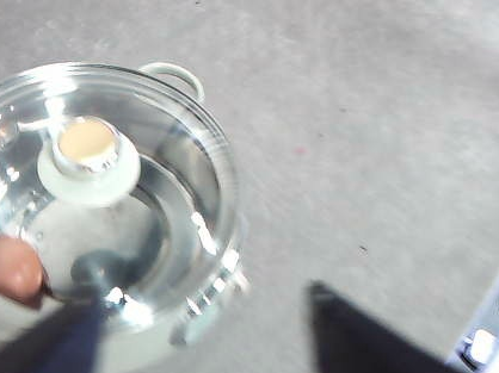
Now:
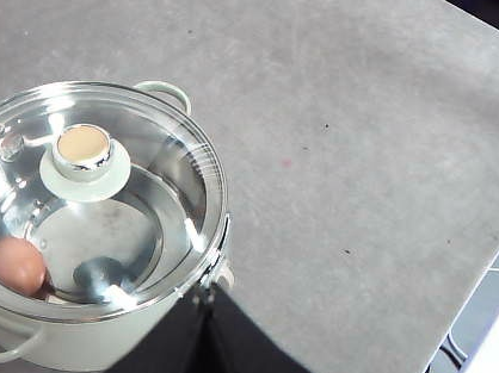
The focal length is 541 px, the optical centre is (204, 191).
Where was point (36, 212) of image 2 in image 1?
[31, 206]
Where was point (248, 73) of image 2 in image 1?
[259, 50]
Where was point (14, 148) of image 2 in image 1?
[8, 136]
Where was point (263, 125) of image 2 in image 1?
[275, 109]
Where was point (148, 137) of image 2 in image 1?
[155, 125]
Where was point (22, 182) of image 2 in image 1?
[14, 174]
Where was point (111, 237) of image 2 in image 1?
[113, 233]
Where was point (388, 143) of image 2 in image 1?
[408, 130]
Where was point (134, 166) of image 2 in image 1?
[138, 155]
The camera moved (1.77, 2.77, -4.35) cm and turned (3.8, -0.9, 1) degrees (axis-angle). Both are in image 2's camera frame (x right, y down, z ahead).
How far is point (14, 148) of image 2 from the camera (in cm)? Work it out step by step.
Same point in image 1: (8, 136)
Lens distortion: small
Without the rotation = (8, 136) rotated by (-3.8, 0.9, -1) degrees = (18, 176)
Disparity in y = 176 - 148 = 28 px
Pixels from centre = 176 - 191 = -15 px
Depth = (focal length · move down - pixels from centre · move ahead) / disparity = (541 · 2.77 - (-15) · (-4.35)) / 28 = (1498.57 - 65.25) / 28 = 1433.32 / 28 = 51.2 cm
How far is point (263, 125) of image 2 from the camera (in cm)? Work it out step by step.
Same point in image 1: (275, 109)
Lens distortion: small
Without the rotation = (275, 109) rotated by (-3.8, 0.9, -1) degrees = (282, 144)
Disparity in x = 282 - 263 = 19 px
Pixels from centre = 282 - 204 = 78 px
Depth = (focal length · move right - pixels from centre · move ahead) / disparity = (541 · 1.77 - 78 · (-4.35)) / 19 = (957.57 - (-339.3)) / 19 = 1296.87 / 19 = 68.3 cm
